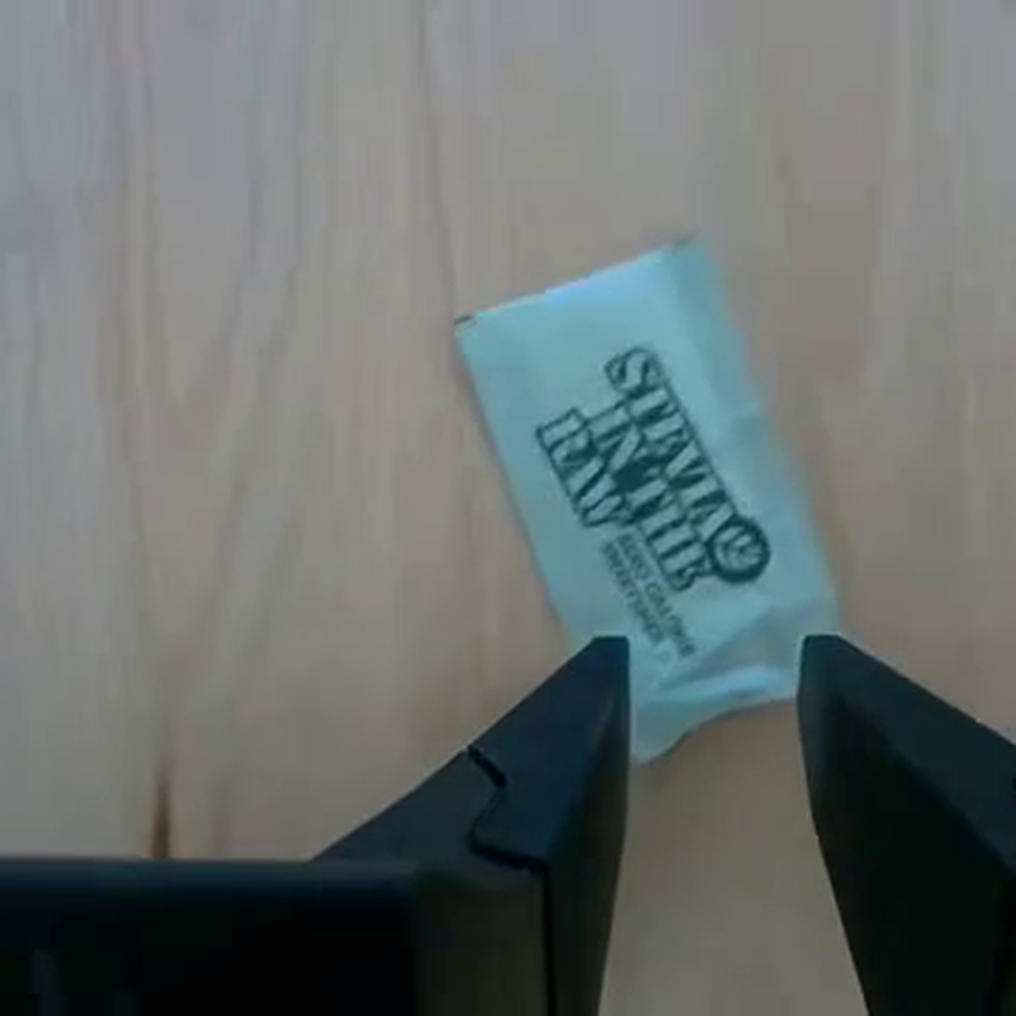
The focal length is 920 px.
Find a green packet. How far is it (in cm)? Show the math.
Location: (658, 498)
Opposite edges: (576, 284), (737, 706)
Apparent size = sqrt((737 - 576)^2 + (706 - 284)^2) = 452 px
Real size ≈ 6.0 cm
Distance = focal length * real size / apparent size = 920 * 6.0 / 452 = 12.2 cm
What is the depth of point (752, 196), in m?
0.129
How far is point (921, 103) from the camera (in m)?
0.133
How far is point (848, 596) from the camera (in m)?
0.122
